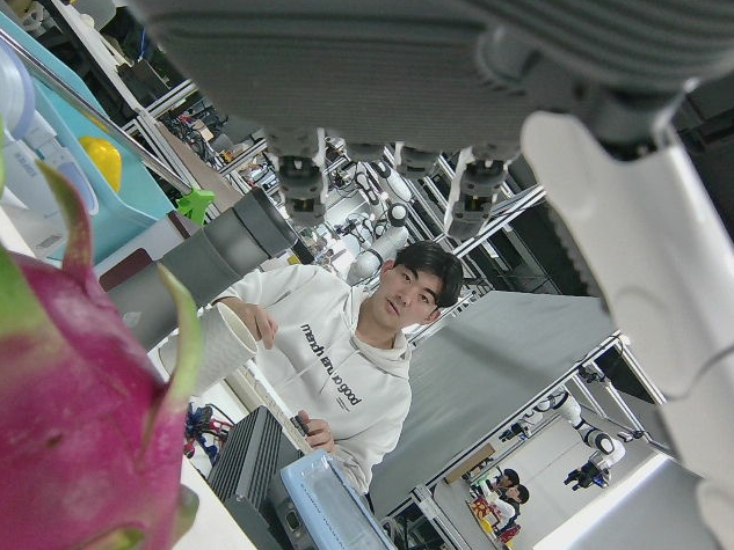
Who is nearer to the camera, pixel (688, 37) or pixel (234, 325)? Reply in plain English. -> Pretty sure it's pixel (688, 37).
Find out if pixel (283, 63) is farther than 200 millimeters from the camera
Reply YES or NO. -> NO
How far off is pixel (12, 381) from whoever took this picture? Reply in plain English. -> About 124 millimeters from the camera.
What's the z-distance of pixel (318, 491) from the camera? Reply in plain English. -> Somewhere near 539 millimeters.
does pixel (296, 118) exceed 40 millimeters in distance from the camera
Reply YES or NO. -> YES
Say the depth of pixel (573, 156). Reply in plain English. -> 77 millimeters, roughly.
